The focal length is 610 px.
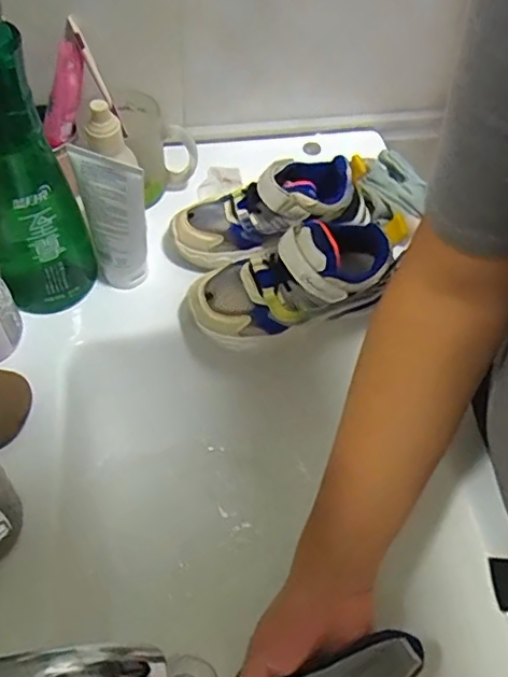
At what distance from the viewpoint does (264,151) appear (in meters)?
0.67

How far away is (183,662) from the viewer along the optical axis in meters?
0.52

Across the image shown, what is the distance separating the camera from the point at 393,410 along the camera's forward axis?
1.311 ft

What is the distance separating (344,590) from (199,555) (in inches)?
6.26

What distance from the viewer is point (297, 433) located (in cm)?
59.0

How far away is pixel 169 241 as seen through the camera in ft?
1.87

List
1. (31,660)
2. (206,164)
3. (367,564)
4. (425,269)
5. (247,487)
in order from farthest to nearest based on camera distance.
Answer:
(206,164), (247,487), (367,564), (425,269), (31,660)

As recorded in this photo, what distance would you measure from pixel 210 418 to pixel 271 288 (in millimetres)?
146

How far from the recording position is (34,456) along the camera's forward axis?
0.52 meters

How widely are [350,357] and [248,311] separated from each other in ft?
0.40

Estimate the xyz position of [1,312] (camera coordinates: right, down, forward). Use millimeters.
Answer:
(-199, -20, 469)

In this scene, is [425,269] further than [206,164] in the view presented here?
No

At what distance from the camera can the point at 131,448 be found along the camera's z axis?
1.819ft

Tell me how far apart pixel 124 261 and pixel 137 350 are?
0.08m

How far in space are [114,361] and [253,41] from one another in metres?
0.34

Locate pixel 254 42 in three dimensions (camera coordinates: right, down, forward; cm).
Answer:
(0.1, -29.1, 57.6)

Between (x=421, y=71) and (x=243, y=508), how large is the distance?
0.47 metres

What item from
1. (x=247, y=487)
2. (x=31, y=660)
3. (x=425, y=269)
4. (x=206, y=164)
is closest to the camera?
(x=31, y=660)

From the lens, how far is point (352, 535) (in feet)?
1.44

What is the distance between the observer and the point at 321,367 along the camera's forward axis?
58.5cm

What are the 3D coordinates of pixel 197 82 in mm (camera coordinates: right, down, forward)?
(-56, -255, 584)

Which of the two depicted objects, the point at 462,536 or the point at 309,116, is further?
the point at 309,116

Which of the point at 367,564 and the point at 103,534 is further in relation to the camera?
the point at 103,534
